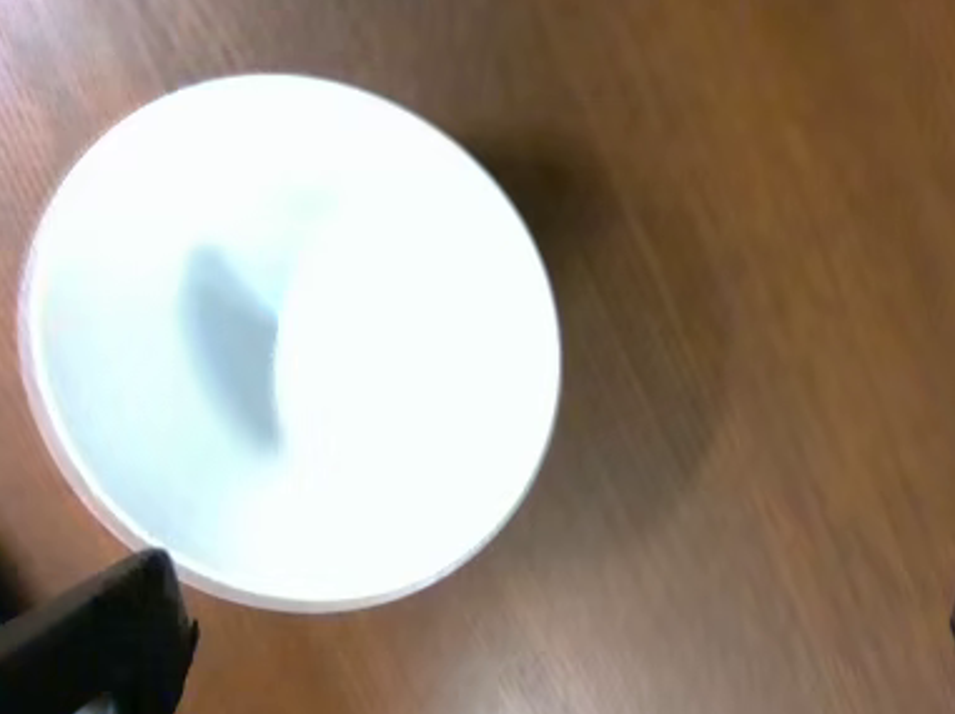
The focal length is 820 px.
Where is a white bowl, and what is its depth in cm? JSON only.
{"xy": [287, 321], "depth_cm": 22.2}
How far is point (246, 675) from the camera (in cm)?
24.3
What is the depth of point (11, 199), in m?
0.222
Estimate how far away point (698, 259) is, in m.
0.215
